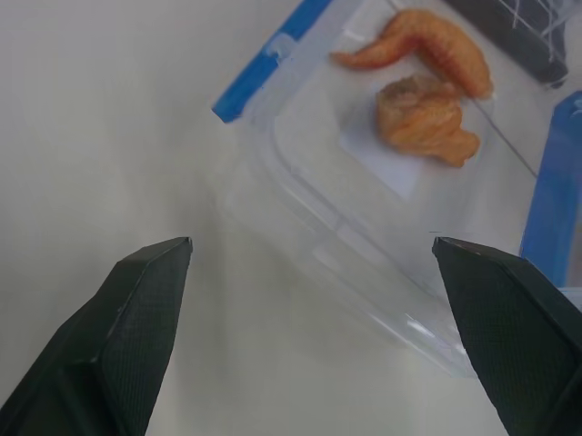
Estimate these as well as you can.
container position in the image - (365, 183)
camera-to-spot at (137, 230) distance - 13.0 cm
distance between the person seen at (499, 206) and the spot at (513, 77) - no person in this image
